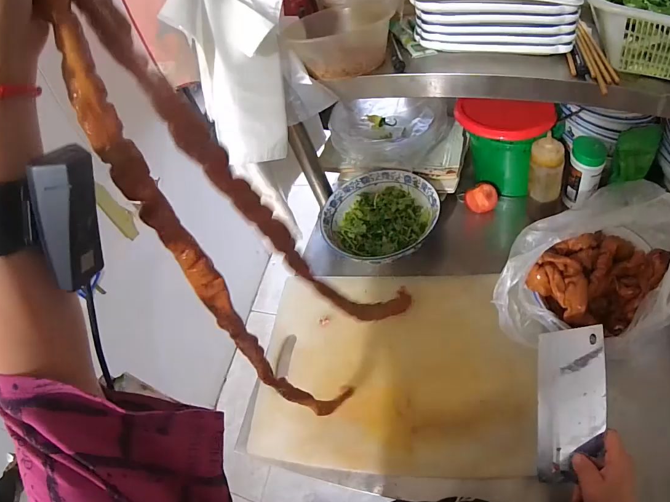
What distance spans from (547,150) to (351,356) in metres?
0.444

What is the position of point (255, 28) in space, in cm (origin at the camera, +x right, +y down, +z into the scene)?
(-11.1, -27.9, 41.4)

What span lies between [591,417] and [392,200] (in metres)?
0.484

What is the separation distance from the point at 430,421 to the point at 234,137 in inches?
18.37

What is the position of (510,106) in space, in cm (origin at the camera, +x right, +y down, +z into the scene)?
(30.6, -26.2, 58.8)

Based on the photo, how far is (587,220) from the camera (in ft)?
1.313

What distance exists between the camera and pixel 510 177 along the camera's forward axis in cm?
66.2

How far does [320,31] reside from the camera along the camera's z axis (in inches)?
20.95

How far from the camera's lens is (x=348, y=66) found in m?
0.485

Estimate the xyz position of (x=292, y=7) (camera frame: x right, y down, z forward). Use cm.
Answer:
(-9.7, -45.5, 60.7)

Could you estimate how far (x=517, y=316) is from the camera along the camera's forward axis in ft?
1.551

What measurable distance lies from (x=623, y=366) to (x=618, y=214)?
21.6cm

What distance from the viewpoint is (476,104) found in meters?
0.615

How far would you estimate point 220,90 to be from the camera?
1.453 ft

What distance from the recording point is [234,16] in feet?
1.341

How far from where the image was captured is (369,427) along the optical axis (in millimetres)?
501

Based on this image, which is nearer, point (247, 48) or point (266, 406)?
point (247, 48)

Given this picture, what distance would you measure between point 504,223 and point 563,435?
0.488 metres

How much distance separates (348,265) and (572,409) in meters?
0.474
